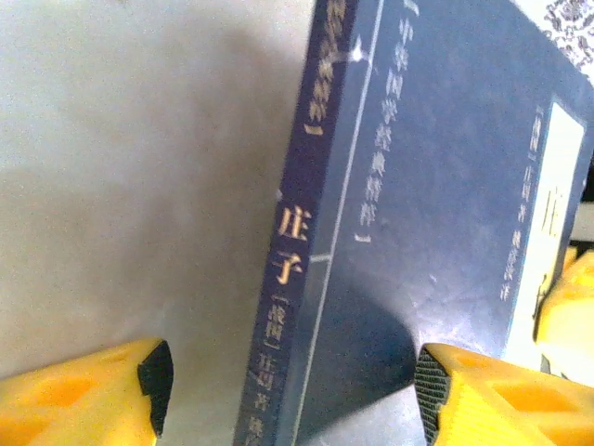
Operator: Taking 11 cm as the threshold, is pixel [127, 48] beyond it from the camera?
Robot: No.
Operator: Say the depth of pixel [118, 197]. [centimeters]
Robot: 8.3 cm.
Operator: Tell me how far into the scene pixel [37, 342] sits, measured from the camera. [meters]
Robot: 0.075 m.
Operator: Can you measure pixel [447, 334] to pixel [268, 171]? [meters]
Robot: 0.075 m.
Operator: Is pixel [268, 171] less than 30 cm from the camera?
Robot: Yes.
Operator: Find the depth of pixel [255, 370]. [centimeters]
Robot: 7.2 cm.
